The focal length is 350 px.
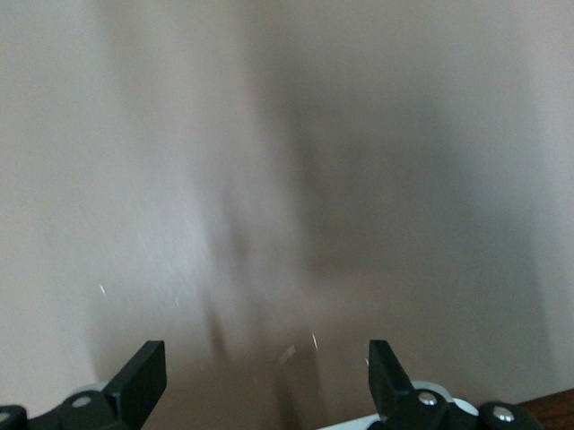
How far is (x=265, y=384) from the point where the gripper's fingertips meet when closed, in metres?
0.13

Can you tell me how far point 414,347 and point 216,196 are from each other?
19.6 centimetres

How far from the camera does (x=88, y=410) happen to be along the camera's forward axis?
0.332 feet

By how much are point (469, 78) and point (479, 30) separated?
38 millimetres

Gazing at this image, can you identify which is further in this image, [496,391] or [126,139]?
[496,391]

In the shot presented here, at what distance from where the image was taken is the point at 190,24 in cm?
25.2

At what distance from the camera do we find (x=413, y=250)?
0.893 ft

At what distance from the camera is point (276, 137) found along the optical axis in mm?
261

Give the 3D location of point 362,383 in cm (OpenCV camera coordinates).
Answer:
(5.8, 13.2, 27.6)

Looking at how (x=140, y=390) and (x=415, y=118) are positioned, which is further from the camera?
(x=415, y=118)

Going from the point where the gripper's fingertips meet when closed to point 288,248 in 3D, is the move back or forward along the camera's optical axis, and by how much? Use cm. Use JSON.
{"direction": "forward", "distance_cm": 10.2}

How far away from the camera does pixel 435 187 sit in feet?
0.89

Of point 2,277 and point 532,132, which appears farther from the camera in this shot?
point 532,132

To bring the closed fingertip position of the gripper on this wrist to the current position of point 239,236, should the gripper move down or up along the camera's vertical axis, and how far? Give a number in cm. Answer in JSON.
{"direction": "up", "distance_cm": 4.9}

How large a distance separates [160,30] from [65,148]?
110 millimetres

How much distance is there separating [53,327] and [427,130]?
1.052ft

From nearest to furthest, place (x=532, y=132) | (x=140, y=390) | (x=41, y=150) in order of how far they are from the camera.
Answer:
1. (x=140, y=390)
2. (x=41, y=150)
3. (x=532, y=132)

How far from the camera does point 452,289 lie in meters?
0.28

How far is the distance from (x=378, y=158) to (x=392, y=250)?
0.07m

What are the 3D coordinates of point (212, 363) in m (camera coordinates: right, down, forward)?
(-0.060, 0.111, 0.267)

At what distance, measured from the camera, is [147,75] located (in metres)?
0.25

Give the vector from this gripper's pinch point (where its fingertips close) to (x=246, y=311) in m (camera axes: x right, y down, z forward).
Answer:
(-0.023, 0.009, 0.102)

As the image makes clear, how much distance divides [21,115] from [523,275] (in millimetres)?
402

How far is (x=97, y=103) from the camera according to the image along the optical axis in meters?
0.25

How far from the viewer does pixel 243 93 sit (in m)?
0.26

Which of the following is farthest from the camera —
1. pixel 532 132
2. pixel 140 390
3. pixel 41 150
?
pixel 532 132

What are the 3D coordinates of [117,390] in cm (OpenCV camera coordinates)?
(-5.8, 5.7, 11.5)
